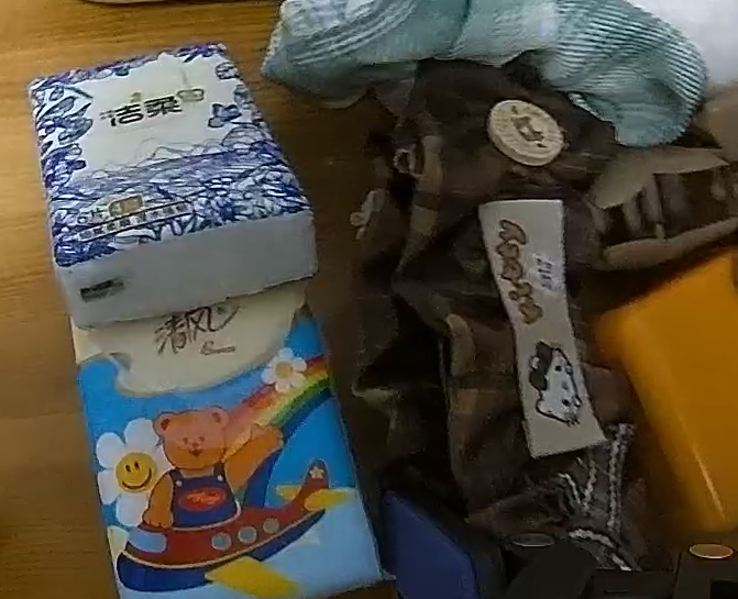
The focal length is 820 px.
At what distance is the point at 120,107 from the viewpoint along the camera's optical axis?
0.464 feet

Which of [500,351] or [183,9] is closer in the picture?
[500,351]

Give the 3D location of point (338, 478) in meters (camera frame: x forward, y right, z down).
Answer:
(0.132, -0.005, 0.029)

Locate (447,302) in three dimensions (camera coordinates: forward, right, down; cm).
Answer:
(13.4, 1.3, 0.1)

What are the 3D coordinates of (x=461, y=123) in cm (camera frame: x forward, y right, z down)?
(14.2, 1.7, -3.1)

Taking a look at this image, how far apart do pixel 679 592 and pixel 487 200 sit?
74mm

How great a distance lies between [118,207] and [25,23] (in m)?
0.09

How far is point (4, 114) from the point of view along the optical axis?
171 millimetres

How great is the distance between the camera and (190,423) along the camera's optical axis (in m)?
0.13

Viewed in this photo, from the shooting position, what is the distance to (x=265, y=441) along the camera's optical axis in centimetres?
13.1

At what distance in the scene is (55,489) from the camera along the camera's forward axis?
5.76 inches

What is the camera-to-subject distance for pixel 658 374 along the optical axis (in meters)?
0.14

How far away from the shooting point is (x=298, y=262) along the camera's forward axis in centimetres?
13.6

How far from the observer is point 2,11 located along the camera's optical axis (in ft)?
0.59

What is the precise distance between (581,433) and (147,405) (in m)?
0.07

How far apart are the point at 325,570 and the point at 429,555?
0.02m

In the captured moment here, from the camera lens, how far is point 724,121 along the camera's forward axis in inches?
6.08

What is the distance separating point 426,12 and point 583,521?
92 millimetres

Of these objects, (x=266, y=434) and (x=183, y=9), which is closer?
(x=266, y=434)

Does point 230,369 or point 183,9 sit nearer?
point 230,369

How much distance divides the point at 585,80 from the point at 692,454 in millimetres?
73
